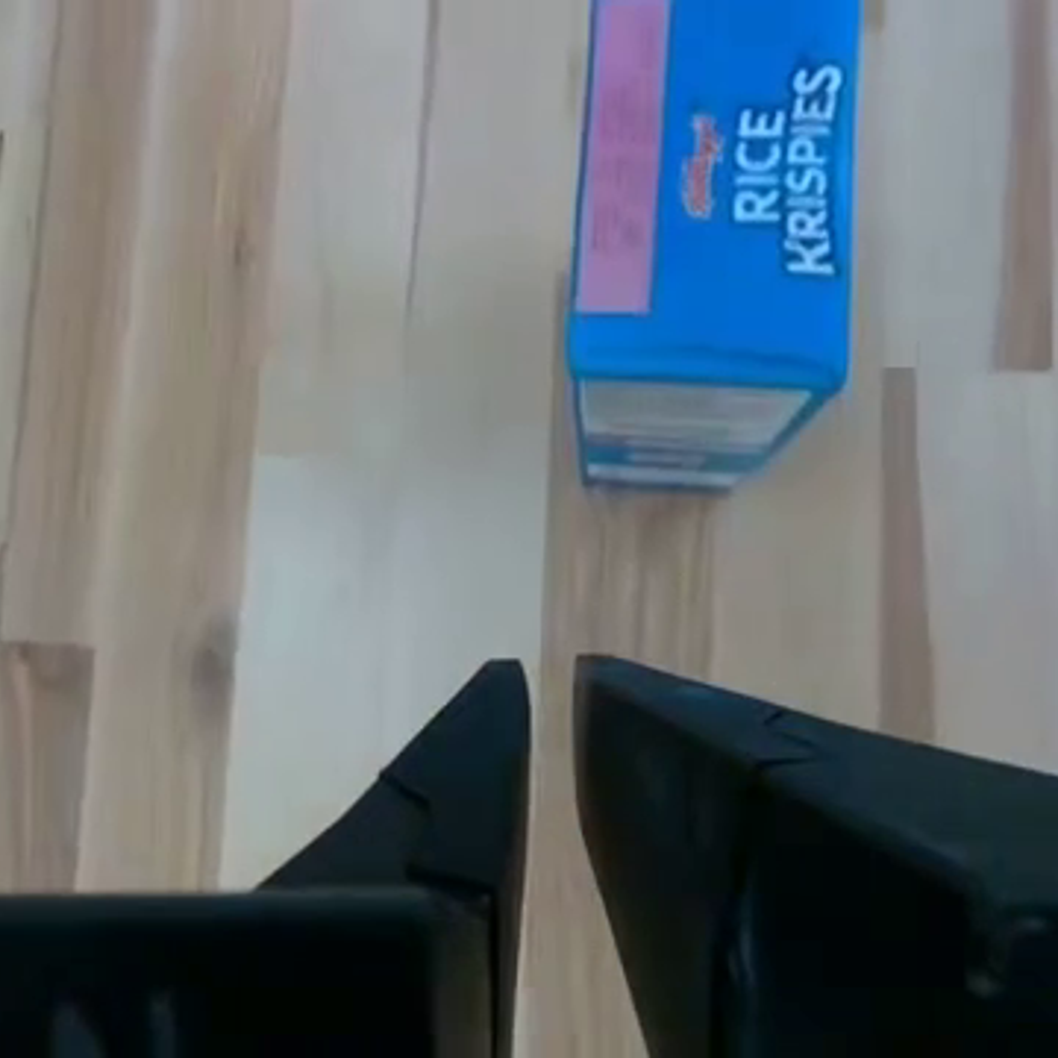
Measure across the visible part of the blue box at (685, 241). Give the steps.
True span ≈ 4.2 cm
Edges: (577, 237), (847, 247)
Span in the image = √((847 - 577)² + (247 - 237)²) = 270 px
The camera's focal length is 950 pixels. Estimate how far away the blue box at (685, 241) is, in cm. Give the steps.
Distance from the camera = focal length × true span / span in the image = 950 × 4.2 / 270 = 14.8 cm
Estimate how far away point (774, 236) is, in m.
0.148
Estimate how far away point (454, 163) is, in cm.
28.3
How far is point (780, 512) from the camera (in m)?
0.261
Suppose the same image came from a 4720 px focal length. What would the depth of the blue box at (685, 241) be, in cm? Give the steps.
Distance from the camera = focal length × true span / span in the image = 4720 × 4.2 / 270 = 73.4 cm
